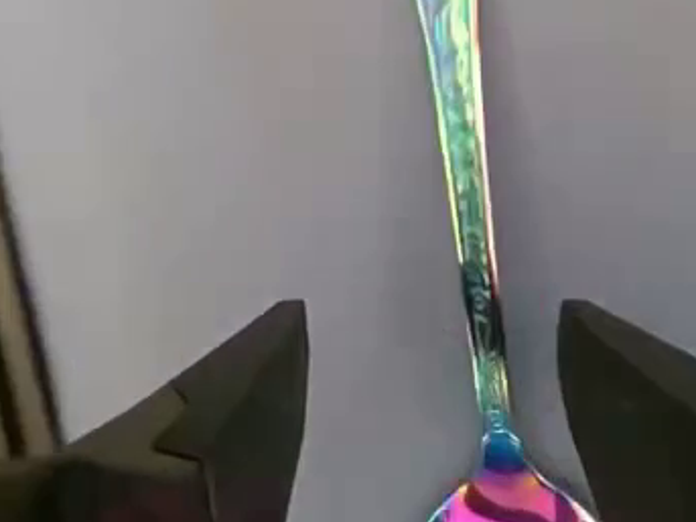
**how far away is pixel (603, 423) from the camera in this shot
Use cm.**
9.2

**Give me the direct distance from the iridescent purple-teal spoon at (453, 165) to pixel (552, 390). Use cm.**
4.5

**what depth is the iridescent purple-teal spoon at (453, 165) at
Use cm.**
12.1

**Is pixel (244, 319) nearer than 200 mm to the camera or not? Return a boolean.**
True

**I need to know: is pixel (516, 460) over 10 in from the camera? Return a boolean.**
False

